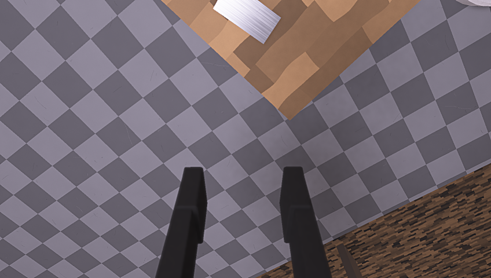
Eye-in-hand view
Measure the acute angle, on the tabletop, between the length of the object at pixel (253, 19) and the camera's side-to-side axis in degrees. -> 34
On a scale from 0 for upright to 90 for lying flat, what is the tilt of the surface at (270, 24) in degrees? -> 90
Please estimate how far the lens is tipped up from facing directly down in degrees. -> 26
